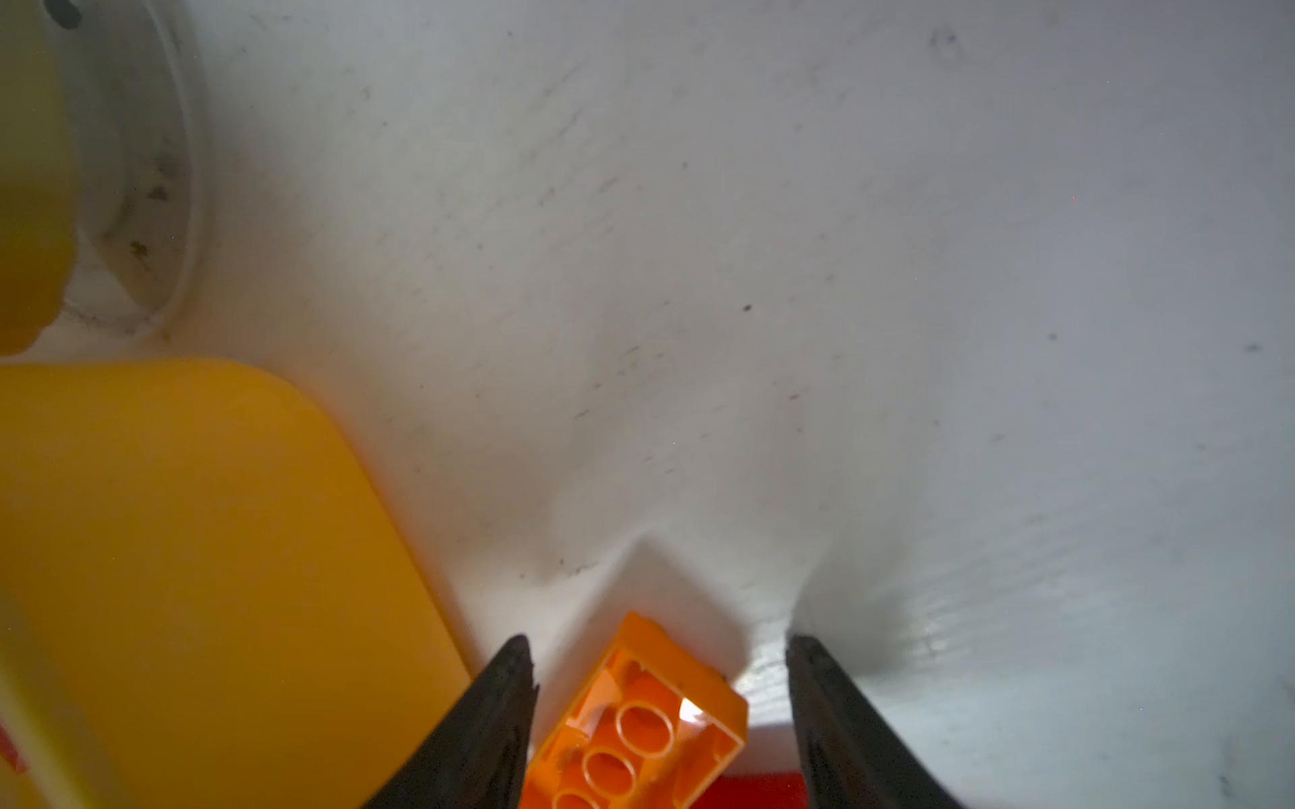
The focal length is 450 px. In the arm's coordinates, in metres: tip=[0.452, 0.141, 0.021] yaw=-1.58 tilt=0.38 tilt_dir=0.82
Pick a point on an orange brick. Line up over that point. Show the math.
Orange brick: pixel (652, 715)
Where the gripper would land: (654, 646)
Offset right in the image ≈ 0.000 m
Offset up in the image ≈ -0.015 m
Image right, in the arm's axes = (cos(yaw), sin(yaw)) = (cos(-1.58), sin(-1.58)) = (-0.009, -1.000)
Image up, in the arm's axes = (-sin(yaw), cos(yaw)) = (1.000, -0.009)
Move = offset right × image right + offset up × image up = 0.000 × (-0.009, -1.000) + (-0.015) × (1.000, -0.009) = (-0.015, 0.000) m
Target = tip + move = (0.452, 0.141) + (-0.015, 0.000) = (0.437, 0.141) m
Distance to move = √((-0.015)² + 0.000²) = 0.015 m
Already lined up (within 0.02 m)? 0.015 < 0.02, so yes
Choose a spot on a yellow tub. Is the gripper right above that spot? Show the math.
Yellow tub: pixel (210, 560)
Where the gripper would land: (654, 646)
Offset right in the image ≈ -0.068 m
Offset up in the image ≈ 0.028 m
Image right, in the arm's axes = (cos(yaw), sin(yaw)) = (cos(-1.58), sin(-1.58)) = (-0.009, -1.000)
Image up, in the arm's axes = (-sin(yaw), cos(yaw)) = (1.000, -0.009)
Move = offset right × image right + offset up × image up = -0.068 × (-0.009, -1.000) + 0.028 × (1.000, -0.009) = (0.029, 0.068) m
Target = tip + move = (0.452, 0.141) + (0.029, 0.068) = (0.481, 0.209) m
Distance to move = √(0.029² + 0.068²) = 0.074 m
Lined up (within 0.02 m)? 0.074 ≥ 0.02, so no
